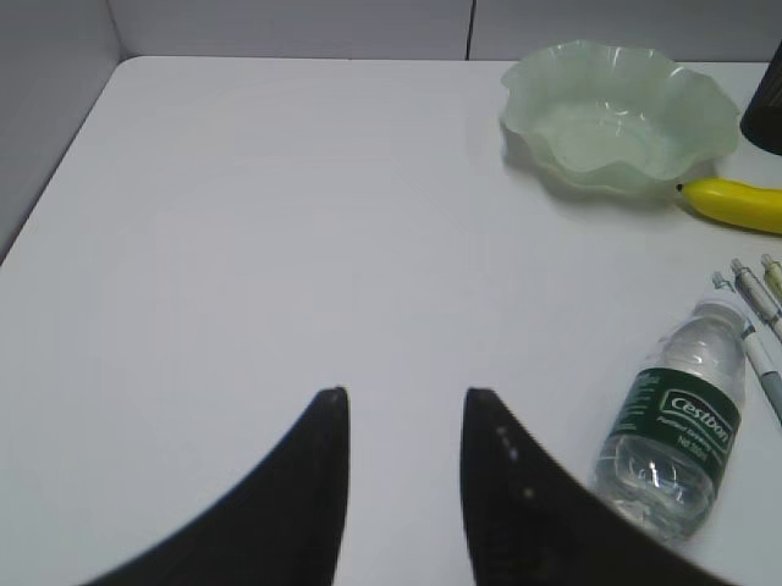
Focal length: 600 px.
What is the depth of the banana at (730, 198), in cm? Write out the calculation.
True span ≈ 3.6 cm
Opposite edges: (726, 223), (734, 181)
Apparent span = √((734 − 726)² + (223 − 181)²) = 43 px
Depth = focal length × true span ÷ apparent span = 600 × 3.6 ÷ 43 = 50.2 cm
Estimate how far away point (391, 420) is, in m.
0.386
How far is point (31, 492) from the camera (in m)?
0.351
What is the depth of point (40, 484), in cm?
35.5
